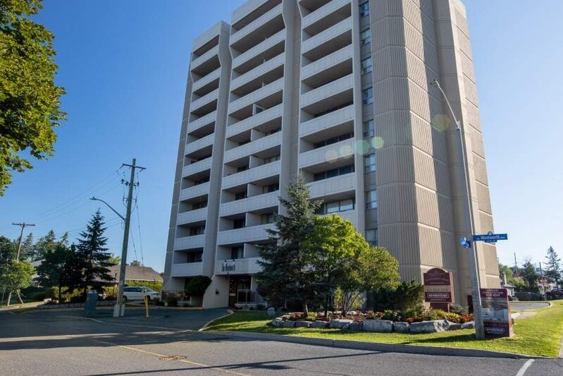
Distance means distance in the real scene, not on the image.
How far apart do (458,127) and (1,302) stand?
70.6 metres

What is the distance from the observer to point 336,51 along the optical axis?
34.5 m

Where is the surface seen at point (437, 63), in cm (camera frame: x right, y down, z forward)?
(1508, -1196, 3557)

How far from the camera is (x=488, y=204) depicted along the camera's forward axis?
120 feet

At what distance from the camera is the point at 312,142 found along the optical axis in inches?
1451

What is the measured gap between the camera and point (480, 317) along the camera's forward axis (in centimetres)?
1355

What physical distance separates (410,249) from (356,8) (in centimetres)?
2239

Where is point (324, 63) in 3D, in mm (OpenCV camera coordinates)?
(4071, -11709, 35436)

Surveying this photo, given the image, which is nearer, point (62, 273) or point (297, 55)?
point (297, 55)

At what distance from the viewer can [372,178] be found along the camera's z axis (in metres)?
30.1

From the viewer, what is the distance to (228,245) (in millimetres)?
41888

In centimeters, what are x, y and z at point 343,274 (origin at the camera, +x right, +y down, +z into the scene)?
(336, 455, 2082)

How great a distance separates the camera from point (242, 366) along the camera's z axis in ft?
33.6

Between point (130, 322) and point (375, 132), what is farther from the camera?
point (375, 132)

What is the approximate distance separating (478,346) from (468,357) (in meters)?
1.23

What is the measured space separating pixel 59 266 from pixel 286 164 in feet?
158

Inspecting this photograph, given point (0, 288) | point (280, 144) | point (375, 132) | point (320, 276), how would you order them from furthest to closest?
1. point (0, 288)
2. point (280, 144)
3. point (375, 132)
4. point (320, 276)

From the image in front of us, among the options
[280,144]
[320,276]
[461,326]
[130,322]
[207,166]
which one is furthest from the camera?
[207,166]

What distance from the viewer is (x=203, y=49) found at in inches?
2153

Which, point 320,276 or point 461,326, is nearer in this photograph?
point 461,326

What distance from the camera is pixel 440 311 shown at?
18505 mm

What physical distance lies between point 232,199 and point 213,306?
11.4 meters

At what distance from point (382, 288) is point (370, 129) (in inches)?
560
